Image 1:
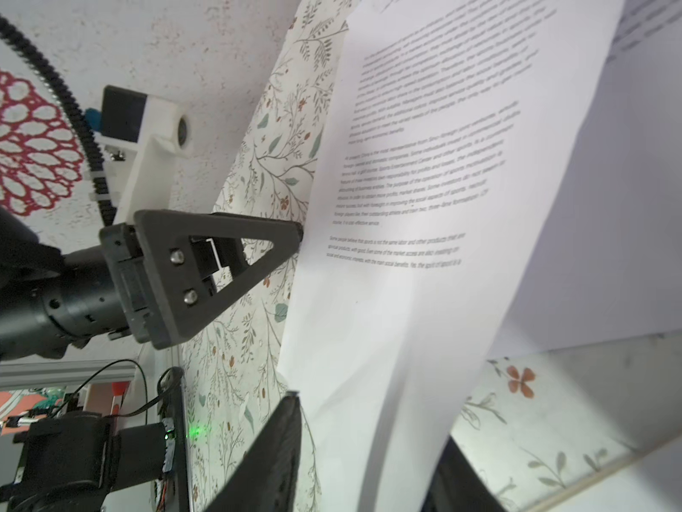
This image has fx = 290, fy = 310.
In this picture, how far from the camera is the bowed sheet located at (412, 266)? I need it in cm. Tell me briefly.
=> Roughly 16 centimeters from the viewpoint.
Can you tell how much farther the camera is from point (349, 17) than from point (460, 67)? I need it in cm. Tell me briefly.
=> About 11 centimeters further away.
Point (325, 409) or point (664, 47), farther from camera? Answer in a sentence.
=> Point (325, 409) is deeper.
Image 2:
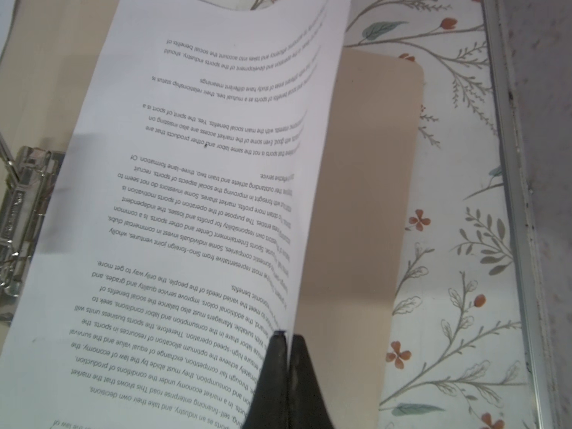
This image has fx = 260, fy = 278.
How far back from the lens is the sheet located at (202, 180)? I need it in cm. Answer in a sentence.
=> I'd say 16 centimeters.
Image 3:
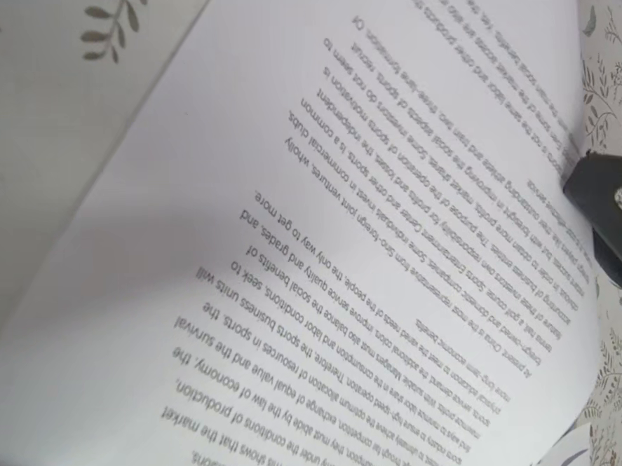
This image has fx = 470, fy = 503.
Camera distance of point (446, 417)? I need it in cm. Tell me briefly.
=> Depth: 19 centimeters.
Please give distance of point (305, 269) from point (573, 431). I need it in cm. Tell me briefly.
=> approx 25 centimeters
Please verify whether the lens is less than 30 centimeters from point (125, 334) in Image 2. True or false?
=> true
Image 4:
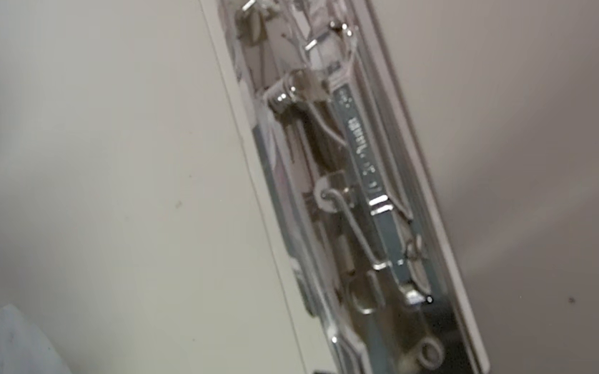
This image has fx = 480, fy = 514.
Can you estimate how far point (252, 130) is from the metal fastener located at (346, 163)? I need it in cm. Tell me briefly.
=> 3 centimeters
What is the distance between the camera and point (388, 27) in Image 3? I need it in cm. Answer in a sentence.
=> Its depth is about 16 centimeters.
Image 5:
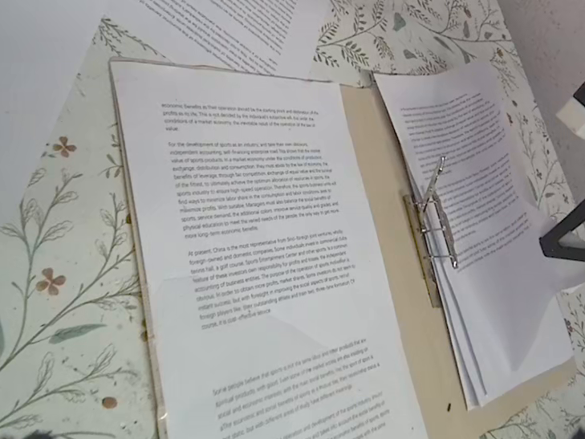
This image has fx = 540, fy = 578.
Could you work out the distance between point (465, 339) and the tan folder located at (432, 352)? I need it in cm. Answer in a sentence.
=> My estimate is 5 centimeters.
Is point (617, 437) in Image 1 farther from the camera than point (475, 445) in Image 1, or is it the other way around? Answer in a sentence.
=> Point (475, 445) in Image 1 is more distant.
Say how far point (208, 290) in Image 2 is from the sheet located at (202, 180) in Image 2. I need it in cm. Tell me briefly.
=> roughly 6 centimeters
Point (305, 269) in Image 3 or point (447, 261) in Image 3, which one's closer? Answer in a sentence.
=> That would be point (305, 269) in Image 3.
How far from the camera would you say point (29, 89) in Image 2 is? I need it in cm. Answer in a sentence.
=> I'd say 17 centimeters.
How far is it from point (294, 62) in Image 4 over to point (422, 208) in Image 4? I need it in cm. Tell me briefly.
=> Roughly 4 centimeters.
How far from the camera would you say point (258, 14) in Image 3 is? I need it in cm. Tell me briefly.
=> 13 centimeters.
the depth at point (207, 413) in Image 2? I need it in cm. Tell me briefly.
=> Close to 15 centimeters.
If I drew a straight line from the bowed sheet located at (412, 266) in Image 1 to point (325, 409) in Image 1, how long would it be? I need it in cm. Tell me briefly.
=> Close to 11 centimeters.
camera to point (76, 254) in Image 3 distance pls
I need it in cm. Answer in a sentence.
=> It's roughly 10 centimeters from the lens.
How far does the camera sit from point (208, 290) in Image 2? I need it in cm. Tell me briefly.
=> Estimated at 15 centimeters.
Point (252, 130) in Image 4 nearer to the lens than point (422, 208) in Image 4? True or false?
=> false
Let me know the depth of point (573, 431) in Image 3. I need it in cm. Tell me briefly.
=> Around 30 centimeters.
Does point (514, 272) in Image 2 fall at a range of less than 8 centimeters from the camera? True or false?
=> false
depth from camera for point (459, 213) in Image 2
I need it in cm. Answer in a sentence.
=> Point (459, 213) in Image 2 sits about 16 centimeters away.
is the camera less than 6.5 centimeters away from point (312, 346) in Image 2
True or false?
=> false
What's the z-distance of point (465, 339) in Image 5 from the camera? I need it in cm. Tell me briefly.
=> 51 centimeters.
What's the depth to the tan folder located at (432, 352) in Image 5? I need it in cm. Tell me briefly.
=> 47 centimeters, roughly.
